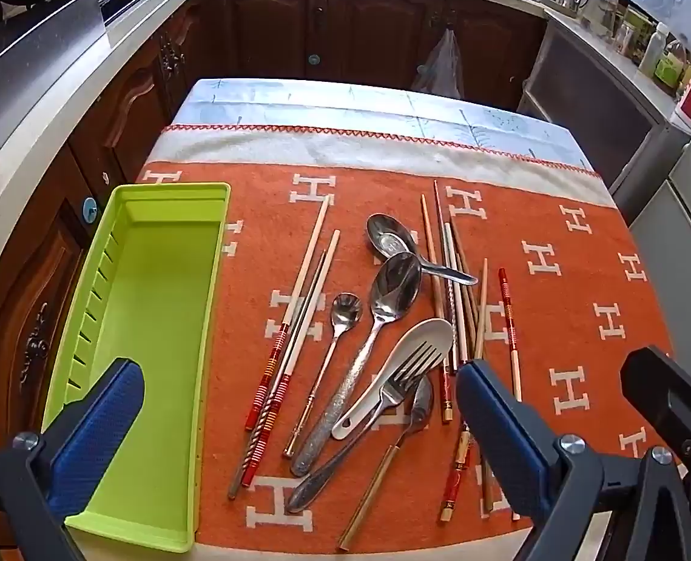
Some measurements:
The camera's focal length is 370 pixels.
Q1. Please give distance of the orange cloth at (x=571, y=270) from the fork at (x=395, y=386).
A1. approx. 261 mm

Q2. How much is the distance from the green tray at (x=152, y=307) to the spot at (x=396, y=384)?
A2. approx. 213 mm

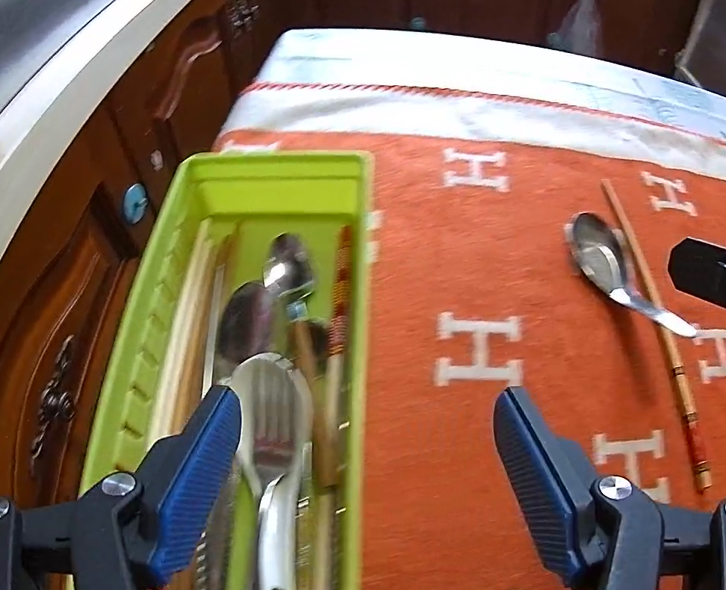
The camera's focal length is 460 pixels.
Q3. Please give distance of the green tray at (x=125, y=444) from the orange cloth at (x=513, y=250).
A3. approx. 250 mm

Q4. How much is the distance from the spot at (x=378, y=351) to the spot at (x=217, y=120)?
A4. approx. 519 mm

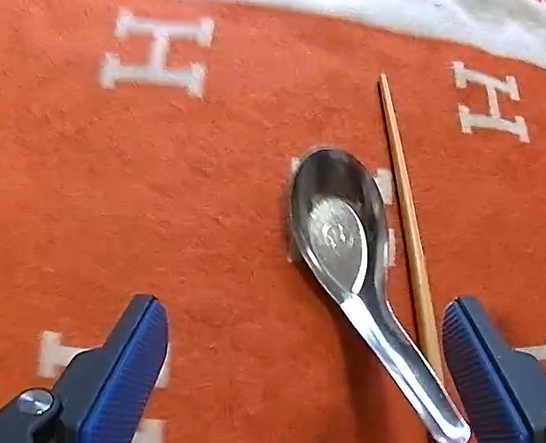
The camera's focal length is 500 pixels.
Q5. Please give distance of the spot at (x=210, y=201) from the metal soup spoon at (x=342, y=244).
A5. approx. 55 mm

Q6. How much is the distance from the chopstick at (x=419, y=280) to the spot at (x=489, y=190)?
A6. approx. 67 mm

